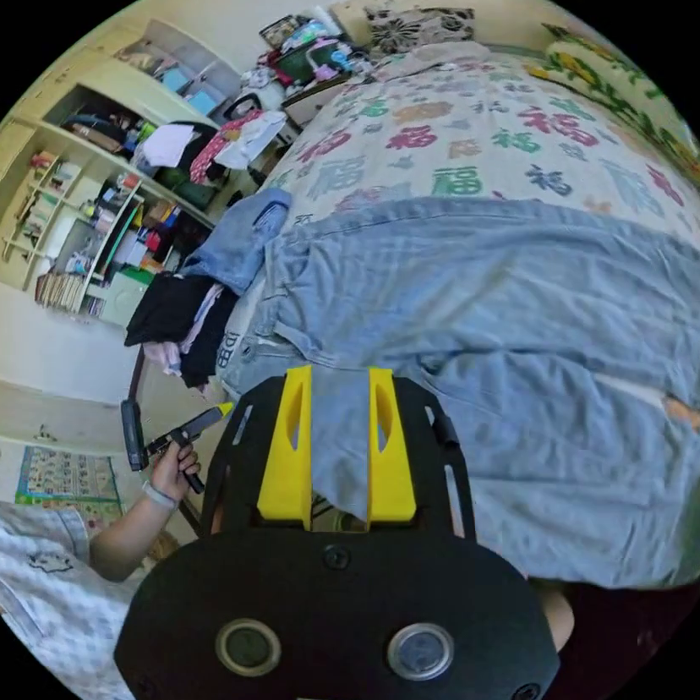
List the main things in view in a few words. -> Bed, jeans, folded clothes, shelves, books, hand-held gripper, person's arm
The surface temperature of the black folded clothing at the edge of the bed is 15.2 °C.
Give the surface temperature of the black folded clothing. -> The black folded clothing has a surface temperature of 15.2 °C.
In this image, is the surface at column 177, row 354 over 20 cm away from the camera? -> yep
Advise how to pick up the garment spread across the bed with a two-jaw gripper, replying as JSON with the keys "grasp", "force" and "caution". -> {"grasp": "pinch a fold of fabric at the waistband or an edge", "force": "firm but moderate", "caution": "lift slowly and avoid catching the bed sheet underneath"}
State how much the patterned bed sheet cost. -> I can't tell the sheet's price from a photo.
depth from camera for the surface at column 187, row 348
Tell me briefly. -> The z-distance from the camera to the surface at column 187, row 348 is 48.3 cm.
